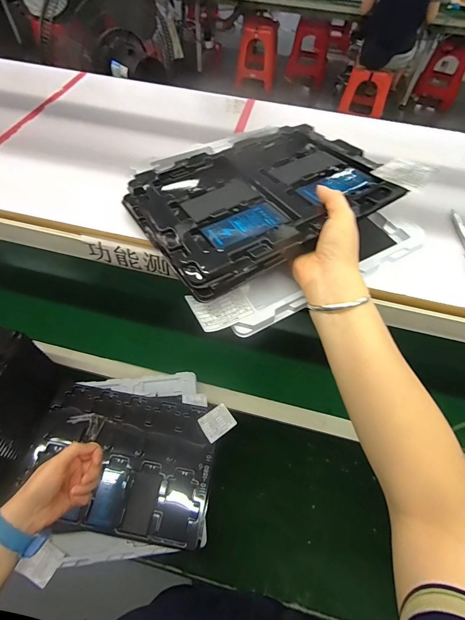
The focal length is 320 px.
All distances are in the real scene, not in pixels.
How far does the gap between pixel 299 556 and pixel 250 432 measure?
22.7 centimetres

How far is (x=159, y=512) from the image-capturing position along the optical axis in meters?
0.54

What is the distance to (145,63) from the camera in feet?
3.05

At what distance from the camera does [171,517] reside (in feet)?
1.77

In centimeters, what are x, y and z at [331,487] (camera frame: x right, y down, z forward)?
(19.3, 34.7, 63.4)

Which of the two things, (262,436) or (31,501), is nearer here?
(31,501)

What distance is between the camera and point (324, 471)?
64.8cm

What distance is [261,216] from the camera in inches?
13.76

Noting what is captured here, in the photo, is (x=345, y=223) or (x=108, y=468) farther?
(x=108, y=468)

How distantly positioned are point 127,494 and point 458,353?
937mm

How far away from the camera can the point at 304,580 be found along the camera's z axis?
56.6 centimetres

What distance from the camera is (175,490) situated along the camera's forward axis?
22.14 inches

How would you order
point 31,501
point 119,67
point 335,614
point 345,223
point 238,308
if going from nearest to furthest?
point 345,223
point 238,308
point 31,501
point 335,614
point 119,67

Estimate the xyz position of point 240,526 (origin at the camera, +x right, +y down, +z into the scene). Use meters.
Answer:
(0.016, 0.408, 0.612)

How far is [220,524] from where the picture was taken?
60.9 cm

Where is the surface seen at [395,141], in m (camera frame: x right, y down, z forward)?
(0.265, -0.273, 0.525)

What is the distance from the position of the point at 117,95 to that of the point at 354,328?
65.0cm

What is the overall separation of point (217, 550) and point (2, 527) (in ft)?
1.23

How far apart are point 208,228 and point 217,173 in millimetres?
108

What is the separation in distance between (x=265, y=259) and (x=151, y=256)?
0.557 feet

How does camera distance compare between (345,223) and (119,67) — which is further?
(119,67)

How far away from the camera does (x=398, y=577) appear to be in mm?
264

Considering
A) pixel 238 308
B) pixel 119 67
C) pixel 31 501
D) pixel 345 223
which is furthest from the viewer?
pixel 119 67
